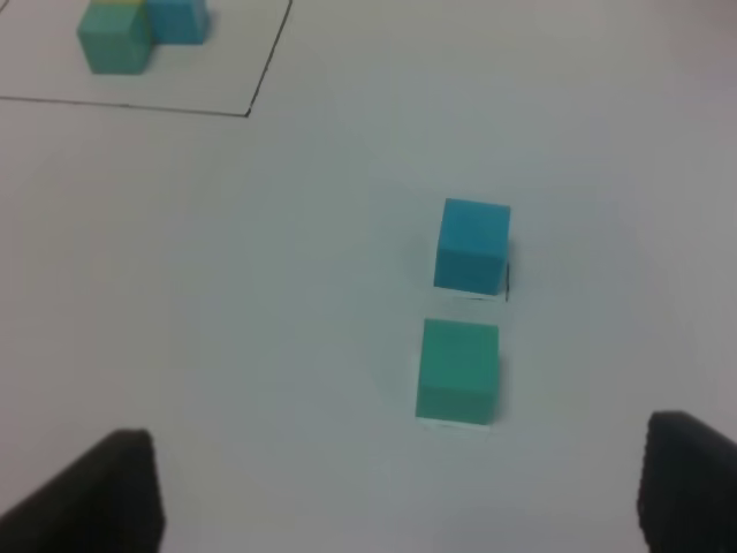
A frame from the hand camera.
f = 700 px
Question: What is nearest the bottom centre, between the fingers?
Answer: It is a green block.

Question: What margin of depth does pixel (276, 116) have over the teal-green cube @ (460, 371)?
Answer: About 0.181 m.

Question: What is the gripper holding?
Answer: Nothing.

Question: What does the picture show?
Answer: Two dark, blurry gripper fingers are over a pale surface with a blue block and a green block near the middle, and more coloured blocks by black lines at the top left.

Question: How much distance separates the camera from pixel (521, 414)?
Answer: About 0.386 m.

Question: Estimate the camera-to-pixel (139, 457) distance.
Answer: About 0.110 m.

